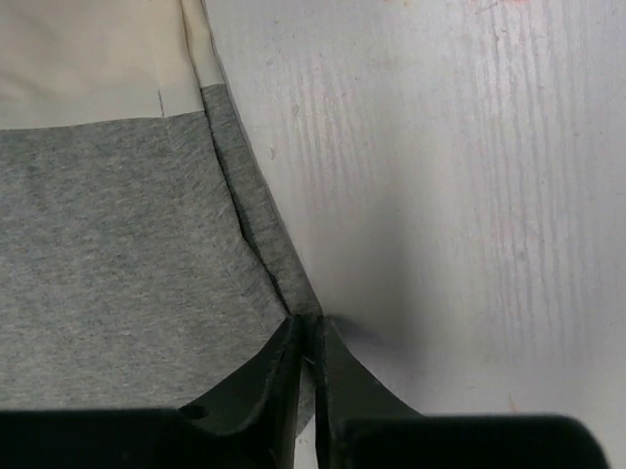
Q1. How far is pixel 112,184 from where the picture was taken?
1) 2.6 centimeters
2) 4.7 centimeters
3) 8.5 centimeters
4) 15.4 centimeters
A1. 4

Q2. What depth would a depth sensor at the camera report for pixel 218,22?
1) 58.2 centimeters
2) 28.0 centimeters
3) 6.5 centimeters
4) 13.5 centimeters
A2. 4

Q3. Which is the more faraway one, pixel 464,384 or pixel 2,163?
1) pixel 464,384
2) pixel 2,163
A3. 2

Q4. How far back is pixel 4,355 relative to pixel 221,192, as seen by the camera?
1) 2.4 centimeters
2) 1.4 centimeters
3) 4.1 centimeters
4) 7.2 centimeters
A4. 3

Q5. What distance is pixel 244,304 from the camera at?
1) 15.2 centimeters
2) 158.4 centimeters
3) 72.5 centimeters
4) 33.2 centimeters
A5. 1

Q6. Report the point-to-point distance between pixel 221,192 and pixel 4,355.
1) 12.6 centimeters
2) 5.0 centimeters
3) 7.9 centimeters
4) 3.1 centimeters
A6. 1

